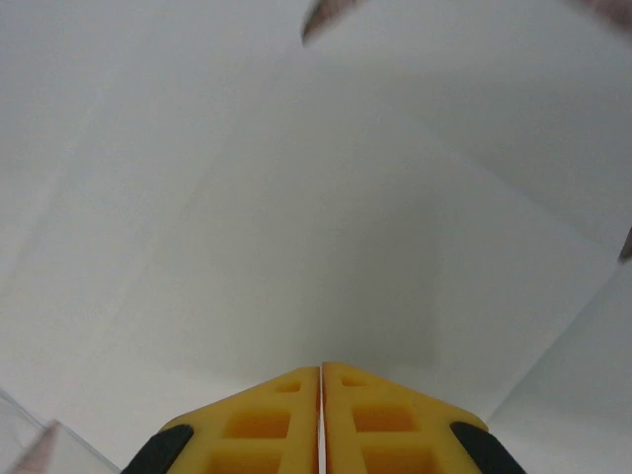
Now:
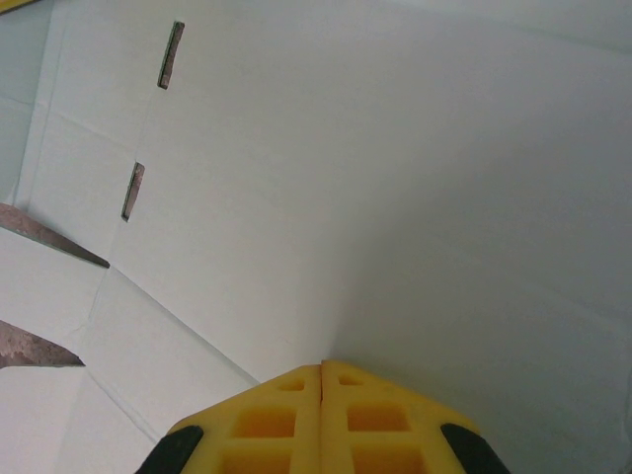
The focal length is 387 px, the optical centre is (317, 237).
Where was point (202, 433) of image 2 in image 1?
on the gripper
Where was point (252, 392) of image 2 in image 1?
on the gripper
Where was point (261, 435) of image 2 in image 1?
on the gripper
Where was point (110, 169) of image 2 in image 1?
out of view
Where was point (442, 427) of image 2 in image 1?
on the gripper
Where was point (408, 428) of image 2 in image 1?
on the gripper
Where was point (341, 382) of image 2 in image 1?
on the gripper
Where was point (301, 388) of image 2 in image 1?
on the gripper
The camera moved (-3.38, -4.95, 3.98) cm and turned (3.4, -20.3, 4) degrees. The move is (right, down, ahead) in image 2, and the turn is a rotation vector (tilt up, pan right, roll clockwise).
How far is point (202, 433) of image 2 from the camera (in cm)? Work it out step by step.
In image 1: it moves with the camera, so can't triangulate
Depth ≈ 6.2 cm
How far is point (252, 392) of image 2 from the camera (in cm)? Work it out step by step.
In image 1: it moves with the camera, so can't triangulate
Depth ≈ 7.6 cm
